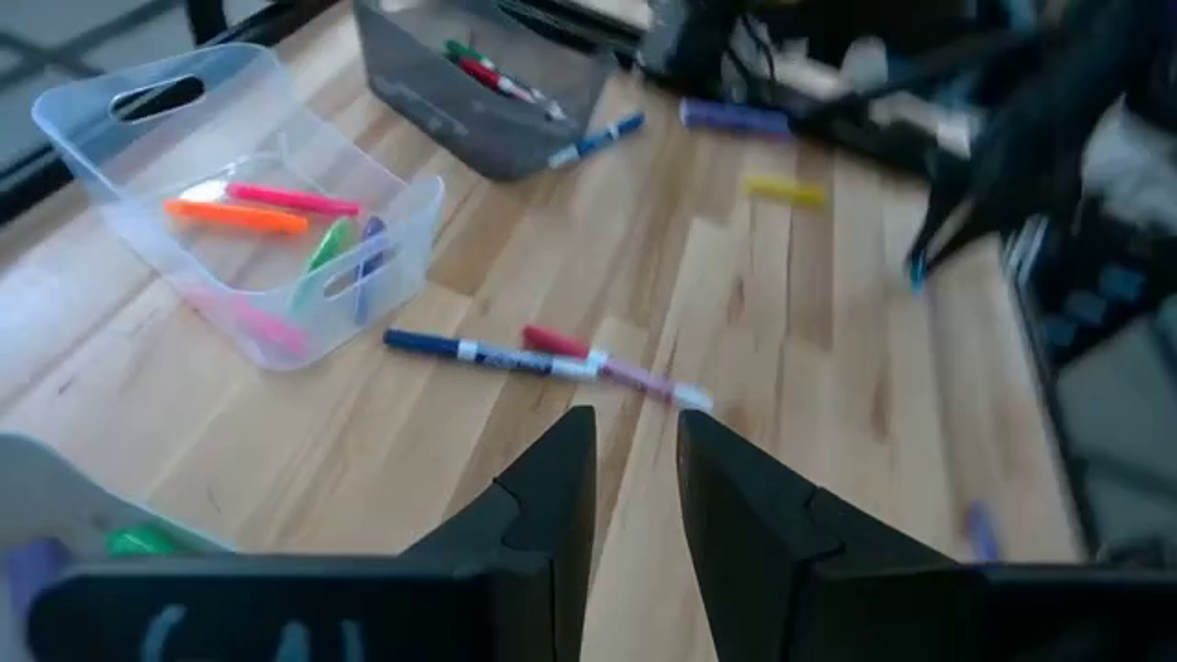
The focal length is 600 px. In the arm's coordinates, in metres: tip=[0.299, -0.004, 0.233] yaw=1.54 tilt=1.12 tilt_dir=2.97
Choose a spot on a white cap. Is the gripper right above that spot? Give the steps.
White cap: at (688, 392)
Spot straight below the gripper: below the image
Offset right in the image ≈ 0.110 m
Offset up in the image ≈ 0.184 m
Image right, in the arm's axes = (cos(yaw), sin(yaw)) = (cos(1.54), sin(1.54)) = (0.031, 1.000)
Image up, in the arm's axes = (-sin(yaw), cos(yaw)) = (-1.000, 0.031)
Move = offset right * image right + offset up * image up = 0.110 * (0.031, 1.000) + 0.184 * (-1.000, 0.031) = (-0.181, 0.116) m
Target = tip + move = (0.299, -0.004) + (-0.181, 0.116) = (0.118, 0.112) m
Distance to move = sqrt((-0.181)^2 + 0.116^2) = 0.215 m
Lined up (within 0.02 m)? 0.215 >= 0.02, so no
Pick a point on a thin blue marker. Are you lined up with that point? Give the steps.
Thin blue marker: at (512, 359)
Spot straight below the gripper: below the image
Offset right in the image ≈ -0.008 m
Offset up in the image ≈ 0.190 m
Image right, in the arm's axes = (cos(yaw), sin(yaw)) = (cos(1.54), sin(1.54)) = (0.031, 1.000)
Image up, in the arm's axes = (-sin(yaw), cos(yaw)) = (-1.000, 0.031)
Move = offset right * image right + offset up * image up = -0.008 * (0.031, 1.000) + 0.190 * (-1.000, 0.031) = (-0.190, -0.002) m
Target = tip + move = (0.299, -0.004) + (-0.190, -0.002) = (0.109, -0.006) m
Distance to move = sqrt((-0.190)^2 + (-0.002)^2) = 0.190 m
Lined up (within 0.02 m)? 0.190 >= 0.02, so no
